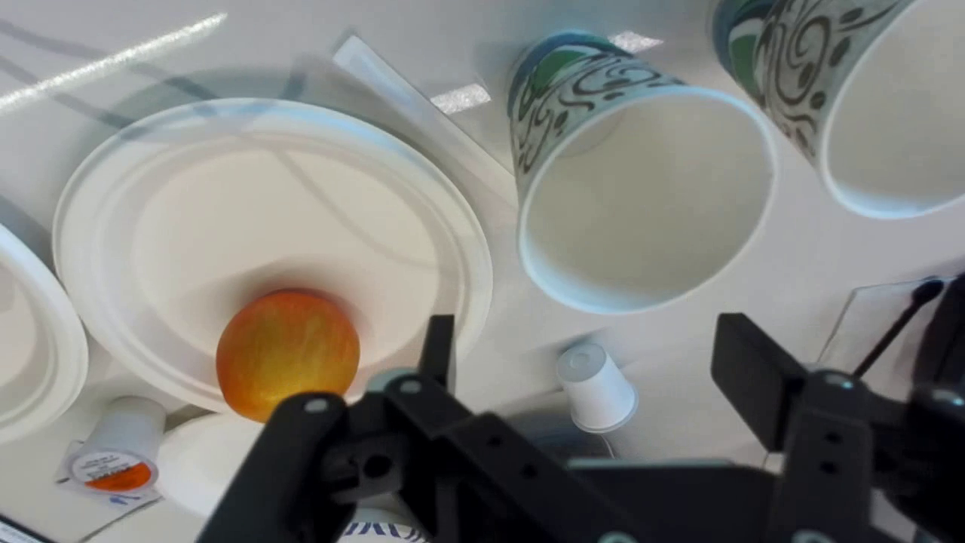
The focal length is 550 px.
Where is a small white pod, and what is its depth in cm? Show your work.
Position in the image: (599, 388)
Endpoints: (564, 352), (620, 426)
Size in pixels = sqrt((620 - 564)**2 + (426 - 352)**2) = 93 px
Real size ~ 6.1 cm
Distance from the camera = focal length * real size / size in pixels = 550 * 6.1 / 93 = 36.1 cm
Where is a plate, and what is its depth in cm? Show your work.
Position in the image: (189, 204)
Endpoints: (69, 293), (457, 191)
Size in pixels = sqrt((457 - 69)**2 + (293 - 191)**2) = 401 px
Real size ~ 20.9 cm
Distance from the camera = focal length * real size / size in pixels = 550 * 20.9 / 401 = 28.7 cm
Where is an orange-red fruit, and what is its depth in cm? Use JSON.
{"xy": [288, 354], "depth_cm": 28.8}
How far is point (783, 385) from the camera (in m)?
0.127
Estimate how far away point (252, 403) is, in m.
0.288
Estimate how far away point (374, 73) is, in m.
0.251
